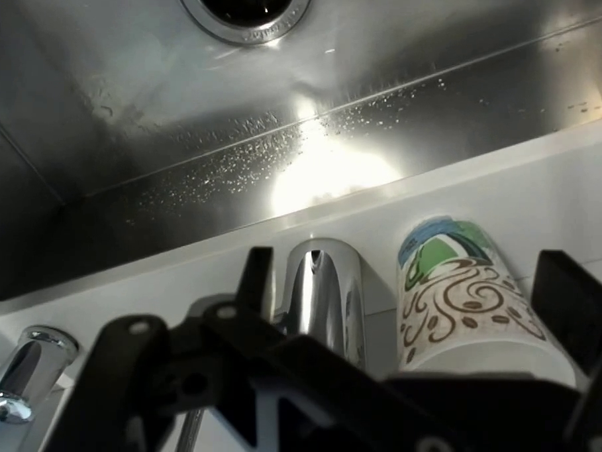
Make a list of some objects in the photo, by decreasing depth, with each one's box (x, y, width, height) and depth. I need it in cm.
1. chrome faucet: [273, 239, 93, 130], 29.6 cm
2. white patterned cup: [397, 217, 179, 169], 23.7 cm

